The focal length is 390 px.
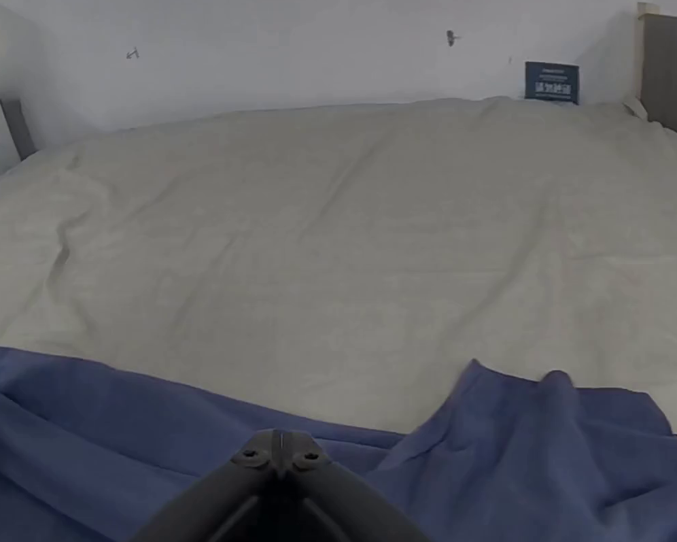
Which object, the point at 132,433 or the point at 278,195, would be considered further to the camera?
the point at 278,195

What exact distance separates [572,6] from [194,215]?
1140 mm

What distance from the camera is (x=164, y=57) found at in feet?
3.296

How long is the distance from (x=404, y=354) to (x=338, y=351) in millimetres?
49

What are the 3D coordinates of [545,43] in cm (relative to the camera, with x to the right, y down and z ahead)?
(61.0, -62.4, 88.2)

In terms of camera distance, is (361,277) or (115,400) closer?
(115,400)

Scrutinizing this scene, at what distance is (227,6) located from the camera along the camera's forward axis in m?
0.910

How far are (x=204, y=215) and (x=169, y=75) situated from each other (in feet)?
2.845

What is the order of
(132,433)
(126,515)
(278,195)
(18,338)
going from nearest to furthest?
(126,515), (132,433), (18,338), (278,195)

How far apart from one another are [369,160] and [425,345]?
37.4cm

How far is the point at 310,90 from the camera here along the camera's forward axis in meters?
1.041

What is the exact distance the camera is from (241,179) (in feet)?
1.828

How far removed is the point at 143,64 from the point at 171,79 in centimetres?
11.8

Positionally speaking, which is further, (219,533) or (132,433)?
(132,433)

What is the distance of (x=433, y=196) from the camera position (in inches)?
18.35

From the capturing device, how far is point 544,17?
839mm

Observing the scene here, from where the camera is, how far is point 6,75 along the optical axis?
1.027m

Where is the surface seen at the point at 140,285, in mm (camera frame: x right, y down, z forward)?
(-200, 16, 357)

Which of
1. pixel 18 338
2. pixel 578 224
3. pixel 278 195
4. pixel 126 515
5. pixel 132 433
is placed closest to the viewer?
pixel 126 515

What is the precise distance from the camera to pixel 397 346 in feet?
0.929

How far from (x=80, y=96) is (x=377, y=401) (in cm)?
145.7

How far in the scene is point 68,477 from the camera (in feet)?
0.548

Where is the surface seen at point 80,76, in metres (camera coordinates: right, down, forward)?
(-0.891, -0.701, 1.043)
